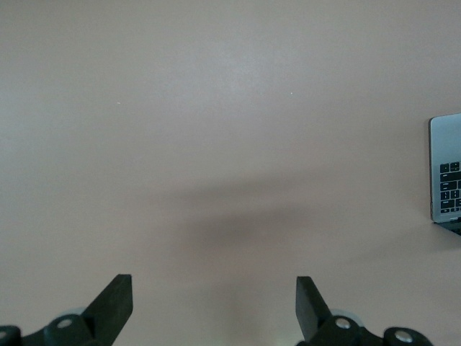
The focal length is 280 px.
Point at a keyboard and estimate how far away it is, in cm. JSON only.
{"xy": [450, 173], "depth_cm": 53.7}
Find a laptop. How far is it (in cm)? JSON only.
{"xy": [445, 126], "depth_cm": 52.1}
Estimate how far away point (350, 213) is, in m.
0.562
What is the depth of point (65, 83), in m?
0.528
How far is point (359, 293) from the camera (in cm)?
59.4
